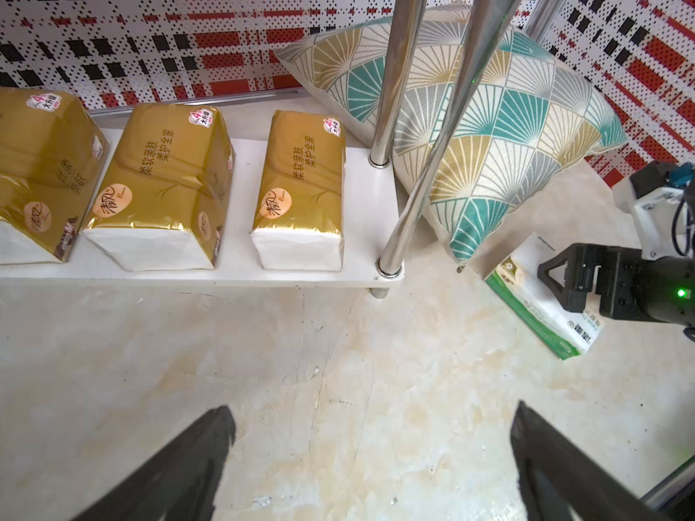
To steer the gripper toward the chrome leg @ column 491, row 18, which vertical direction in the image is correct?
up
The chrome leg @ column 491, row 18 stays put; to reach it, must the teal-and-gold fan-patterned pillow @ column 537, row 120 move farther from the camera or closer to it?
closer
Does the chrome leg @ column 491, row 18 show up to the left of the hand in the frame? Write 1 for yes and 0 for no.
0
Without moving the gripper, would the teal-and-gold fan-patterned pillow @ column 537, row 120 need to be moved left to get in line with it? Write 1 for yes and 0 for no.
1
